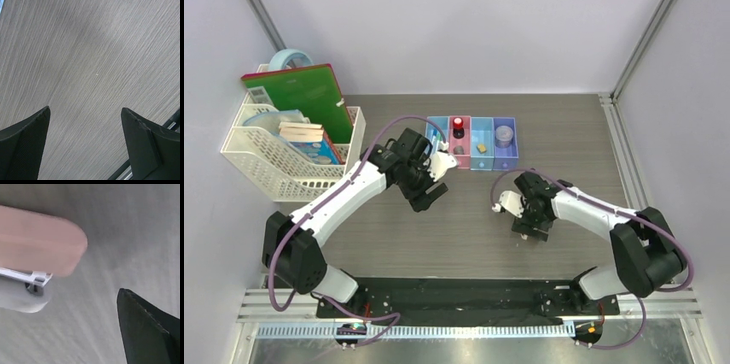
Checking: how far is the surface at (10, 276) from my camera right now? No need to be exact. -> 118 mm
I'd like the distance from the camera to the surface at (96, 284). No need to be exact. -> 175 mm
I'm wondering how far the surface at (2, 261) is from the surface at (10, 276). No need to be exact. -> 12 mm
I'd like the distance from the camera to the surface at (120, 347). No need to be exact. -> 257 mm
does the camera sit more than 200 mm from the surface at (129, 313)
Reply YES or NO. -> NO
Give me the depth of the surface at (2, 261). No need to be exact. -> 108 mm
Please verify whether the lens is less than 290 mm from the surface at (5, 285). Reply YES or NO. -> YES
